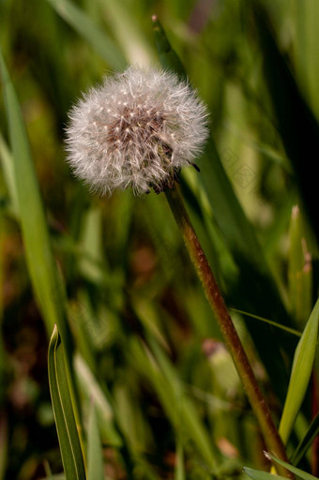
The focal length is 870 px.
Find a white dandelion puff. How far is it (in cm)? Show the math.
Position in the image: (135, 132)
Opposite edges: (68, 160), (201, 102)
Apparent size = √((201 - 68)² + (160 - 102)²) = 145 px
Actual size ≈ 4.2 cm
Depth = focal length × actual size / apparent size = 870 × 4.2 / 145 = 25.2 cm
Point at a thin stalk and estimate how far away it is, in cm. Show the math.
Position in the image: (227, 329)
Opposite edges: (171, 188), (289, 475)
Apparent size = √((289 - 171)² + (475 - 188)²) = 310 px
Actual size ≈ 9.0 cm
Depth = focal length × actual size / apparent size = 870 × 9.0 / 310 = 25.3 cm
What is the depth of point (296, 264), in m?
0.323
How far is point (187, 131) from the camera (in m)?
0.251
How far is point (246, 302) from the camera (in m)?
0.317
